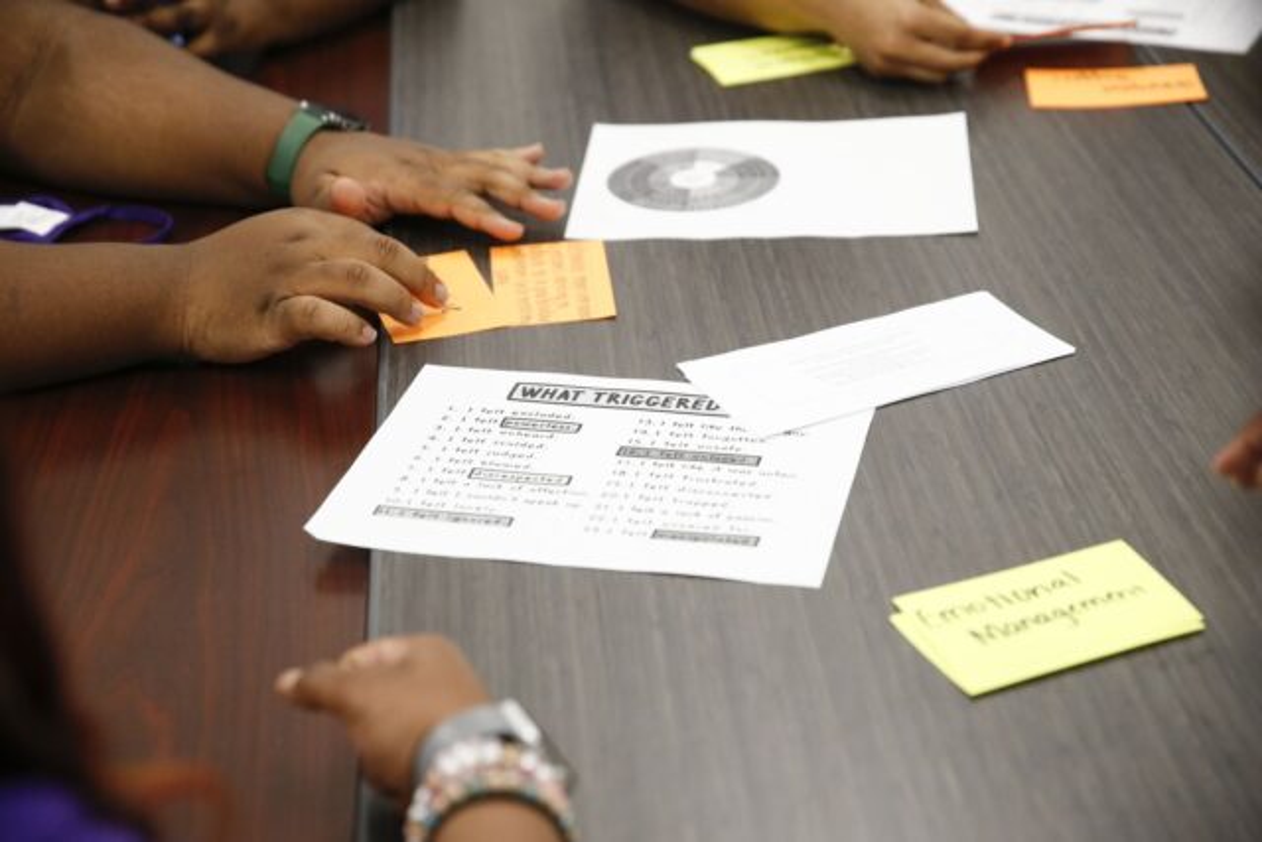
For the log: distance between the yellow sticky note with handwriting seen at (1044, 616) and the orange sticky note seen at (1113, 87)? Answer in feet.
Around 1.9ft.

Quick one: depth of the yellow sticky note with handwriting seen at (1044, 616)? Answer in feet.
Around 3.6ft.

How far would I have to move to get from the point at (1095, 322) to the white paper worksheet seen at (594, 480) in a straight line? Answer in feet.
Around 1.1ft.

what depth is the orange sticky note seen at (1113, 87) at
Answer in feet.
Around 5.2ft.

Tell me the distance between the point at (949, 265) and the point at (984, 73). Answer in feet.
Around 1.0ft.

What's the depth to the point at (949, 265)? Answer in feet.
Around 4.5ft.

